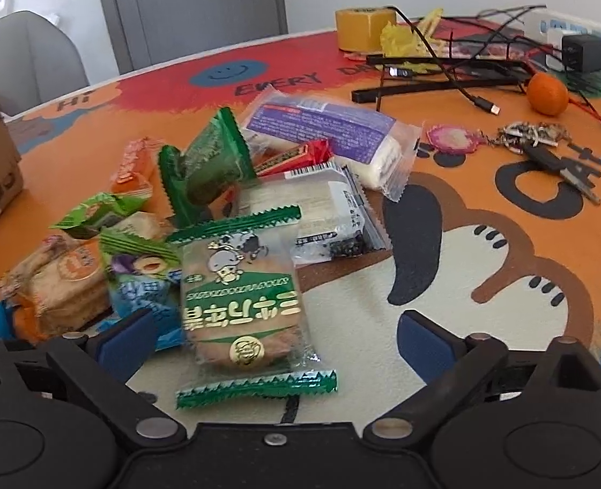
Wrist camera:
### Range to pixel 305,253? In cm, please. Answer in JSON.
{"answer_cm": 20}

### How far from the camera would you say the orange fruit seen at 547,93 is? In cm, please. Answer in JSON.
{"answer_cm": 30}

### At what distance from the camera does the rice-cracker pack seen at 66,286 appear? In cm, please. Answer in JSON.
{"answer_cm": 17}

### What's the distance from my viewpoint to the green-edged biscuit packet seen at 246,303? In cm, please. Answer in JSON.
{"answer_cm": 16}

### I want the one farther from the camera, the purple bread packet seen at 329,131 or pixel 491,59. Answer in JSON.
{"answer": "pixel 491,59"}

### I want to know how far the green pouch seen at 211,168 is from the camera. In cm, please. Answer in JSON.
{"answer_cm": 21}

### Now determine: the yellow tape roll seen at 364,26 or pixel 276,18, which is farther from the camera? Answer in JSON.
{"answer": "pixel 276,18"}

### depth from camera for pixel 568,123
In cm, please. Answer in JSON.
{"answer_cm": 30}

